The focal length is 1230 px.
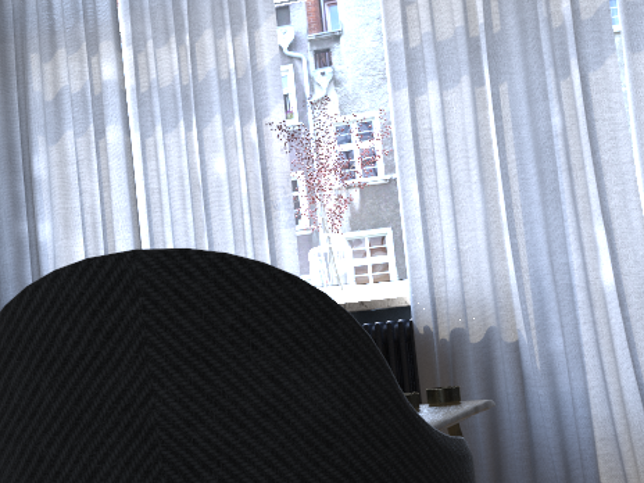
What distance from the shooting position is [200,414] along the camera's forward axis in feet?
3.95

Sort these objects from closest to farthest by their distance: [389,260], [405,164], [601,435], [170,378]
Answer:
[170,378] < [601,435] < [405,164] < [389,260]

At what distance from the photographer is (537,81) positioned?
451cm

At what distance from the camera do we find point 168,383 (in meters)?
1.20

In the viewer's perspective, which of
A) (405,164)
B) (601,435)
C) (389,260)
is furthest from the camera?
(389,260)

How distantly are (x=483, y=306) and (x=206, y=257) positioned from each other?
3.47 m

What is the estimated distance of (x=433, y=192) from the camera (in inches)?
182

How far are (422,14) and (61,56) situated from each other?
157 centimetres

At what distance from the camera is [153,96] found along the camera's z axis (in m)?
5.04

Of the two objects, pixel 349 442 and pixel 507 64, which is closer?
pixel 349 442

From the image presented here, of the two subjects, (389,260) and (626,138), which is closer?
(626,138)

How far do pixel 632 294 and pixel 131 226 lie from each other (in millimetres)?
2032

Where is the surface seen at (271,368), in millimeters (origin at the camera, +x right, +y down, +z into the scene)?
(-50, 126, 1217)

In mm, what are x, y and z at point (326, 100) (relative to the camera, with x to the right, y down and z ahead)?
(21, -595, 5224)

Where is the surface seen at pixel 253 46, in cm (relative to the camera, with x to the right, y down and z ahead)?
(-27, -77, 487)

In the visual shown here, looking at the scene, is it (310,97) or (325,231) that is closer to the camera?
(310,97)

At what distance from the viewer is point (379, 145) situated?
5143mm

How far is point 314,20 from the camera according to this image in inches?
207

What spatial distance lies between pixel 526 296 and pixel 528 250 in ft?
0.55

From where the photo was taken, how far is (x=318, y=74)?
524 centimetres

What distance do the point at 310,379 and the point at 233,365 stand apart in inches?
3.2

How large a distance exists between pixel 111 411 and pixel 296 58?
4.18 metres

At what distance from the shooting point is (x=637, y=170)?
4450 mm
